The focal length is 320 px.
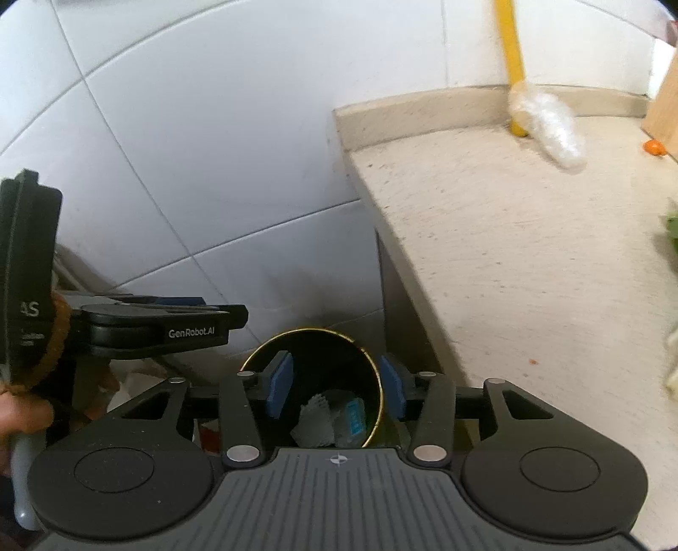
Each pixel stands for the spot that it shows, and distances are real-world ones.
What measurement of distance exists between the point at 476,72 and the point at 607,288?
244mm

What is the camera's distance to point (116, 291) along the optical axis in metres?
0.356

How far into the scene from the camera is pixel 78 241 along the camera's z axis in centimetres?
27.9

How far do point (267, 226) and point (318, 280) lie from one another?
4.86 inches

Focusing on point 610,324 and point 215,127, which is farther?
point 215,127

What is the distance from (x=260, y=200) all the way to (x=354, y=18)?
0.208 meters

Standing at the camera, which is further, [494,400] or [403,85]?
[403,85]

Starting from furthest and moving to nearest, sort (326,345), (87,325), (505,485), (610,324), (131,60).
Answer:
(326,345)
(131,60)
(610,324)
(87,325)
(505,485)

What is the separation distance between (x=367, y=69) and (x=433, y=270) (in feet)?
0.637

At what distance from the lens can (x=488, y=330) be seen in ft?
0.514

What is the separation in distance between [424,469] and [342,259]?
1.234ft

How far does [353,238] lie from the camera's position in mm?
398

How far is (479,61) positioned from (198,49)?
26.6cm

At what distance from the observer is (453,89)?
0.259 meters

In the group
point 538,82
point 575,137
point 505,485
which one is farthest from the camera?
point 538,82

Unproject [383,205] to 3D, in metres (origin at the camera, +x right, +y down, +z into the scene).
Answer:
(0.033, -0.061, 0.229)

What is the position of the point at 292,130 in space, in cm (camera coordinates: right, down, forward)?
(-4.3, -14.6, 27.0)

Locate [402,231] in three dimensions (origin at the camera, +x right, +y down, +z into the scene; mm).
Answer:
(43, -38, 210)

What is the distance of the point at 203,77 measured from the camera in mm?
205

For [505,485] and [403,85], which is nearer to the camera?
[505,485]

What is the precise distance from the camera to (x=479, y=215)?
206 mm

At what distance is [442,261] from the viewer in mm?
189

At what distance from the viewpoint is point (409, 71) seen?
0.795 feet
